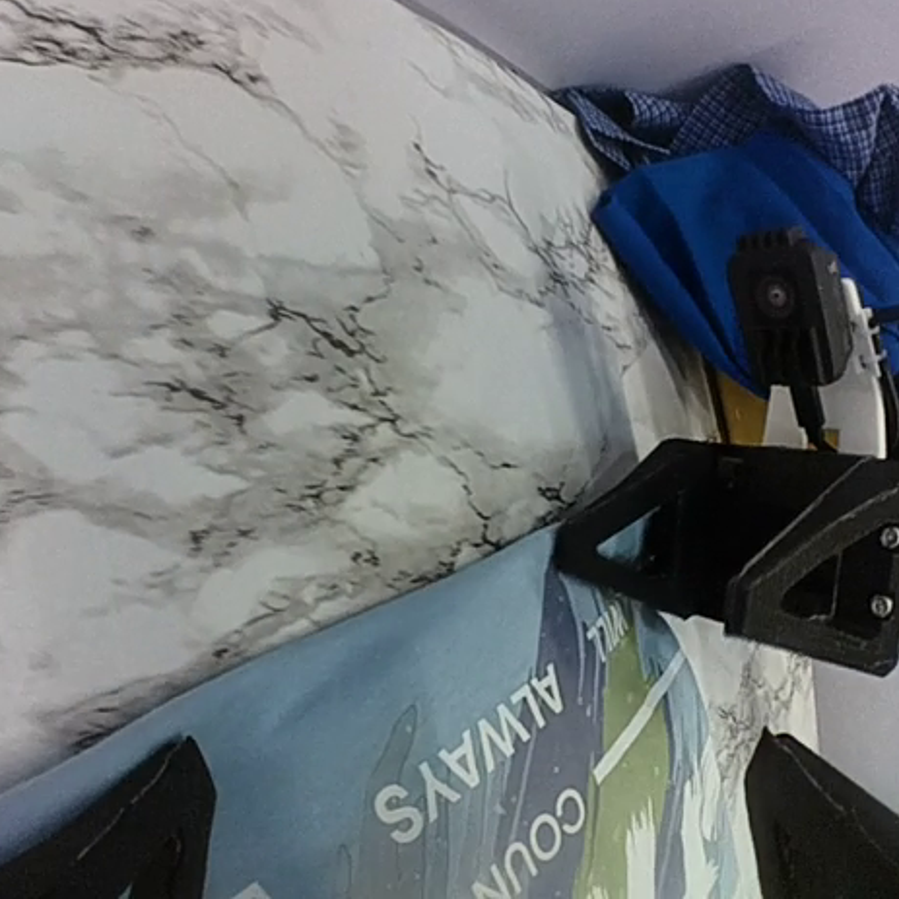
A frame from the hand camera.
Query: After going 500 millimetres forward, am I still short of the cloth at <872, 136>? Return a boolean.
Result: false
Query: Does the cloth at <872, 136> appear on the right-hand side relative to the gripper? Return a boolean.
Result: true
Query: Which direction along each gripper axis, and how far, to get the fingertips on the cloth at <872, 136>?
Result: 222 millimetres right, 123 millimetres up and 275 millimetres forward
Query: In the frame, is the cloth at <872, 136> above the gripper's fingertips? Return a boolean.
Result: true
